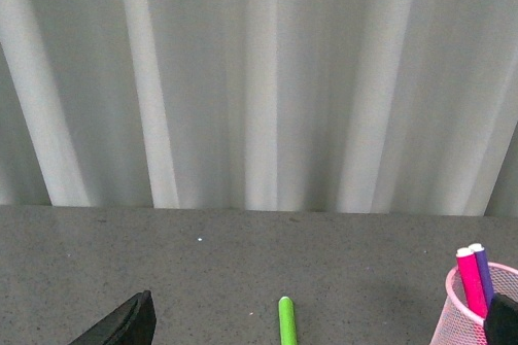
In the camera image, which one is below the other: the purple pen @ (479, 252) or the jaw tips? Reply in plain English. The jaw tips appear below the purple pen @ (479, 252) in the camera image.
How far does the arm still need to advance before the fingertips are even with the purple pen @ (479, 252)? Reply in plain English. Only counting the approach direction, the purple pen @ (479, 252) is forward of the fingertip plane by 21.2 cm.
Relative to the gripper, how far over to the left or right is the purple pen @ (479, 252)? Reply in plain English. Lining my fingers up with the purple pen @ (479, 252) takes a sideways move of 16.2 cm to the right.
